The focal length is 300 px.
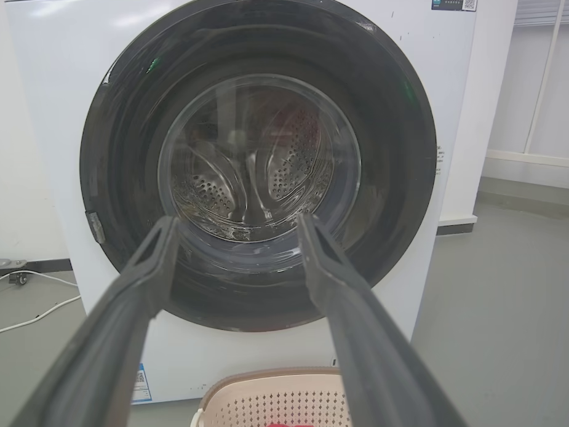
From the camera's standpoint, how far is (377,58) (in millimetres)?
382

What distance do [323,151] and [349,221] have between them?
0.118 metres

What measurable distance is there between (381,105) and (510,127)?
61.41 inches

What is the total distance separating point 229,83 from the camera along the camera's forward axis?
399 millimetres

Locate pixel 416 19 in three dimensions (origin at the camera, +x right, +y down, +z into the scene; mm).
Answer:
(175, -259, 411)

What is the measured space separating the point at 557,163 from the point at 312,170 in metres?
1.587

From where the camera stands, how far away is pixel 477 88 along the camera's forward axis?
113.3cm

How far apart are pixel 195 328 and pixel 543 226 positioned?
1.579 meters

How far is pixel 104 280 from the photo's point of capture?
0.459 metres

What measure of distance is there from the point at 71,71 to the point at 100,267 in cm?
28.9

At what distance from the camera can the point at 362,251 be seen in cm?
50.3

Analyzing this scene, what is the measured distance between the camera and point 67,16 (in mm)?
317

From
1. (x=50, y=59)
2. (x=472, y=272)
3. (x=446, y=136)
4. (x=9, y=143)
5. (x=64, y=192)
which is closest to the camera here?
(x=50, y=59)

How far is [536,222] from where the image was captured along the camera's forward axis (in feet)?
4.808

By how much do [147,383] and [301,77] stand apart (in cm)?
61.2

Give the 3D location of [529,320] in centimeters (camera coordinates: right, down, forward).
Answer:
(66.9, 29.4, 89.4)

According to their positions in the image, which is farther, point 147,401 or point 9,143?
point 9,143

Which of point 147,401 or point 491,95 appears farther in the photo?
point 491,95

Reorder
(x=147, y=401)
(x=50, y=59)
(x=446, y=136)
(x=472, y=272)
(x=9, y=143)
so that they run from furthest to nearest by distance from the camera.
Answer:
(x=472, y=272)
(x=9, y=143)
(x=147, y=401)
(x=446, y=136)
(x=50, y=59)

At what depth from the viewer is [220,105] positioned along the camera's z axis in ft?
1.371

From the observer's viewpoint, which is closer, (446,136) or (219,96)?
(219,96)

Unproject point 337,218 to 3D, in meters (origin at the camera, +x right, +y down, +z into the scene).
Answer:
(0.086, 0.007, 0.515)

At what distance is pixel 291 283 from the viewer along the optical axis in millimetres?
508
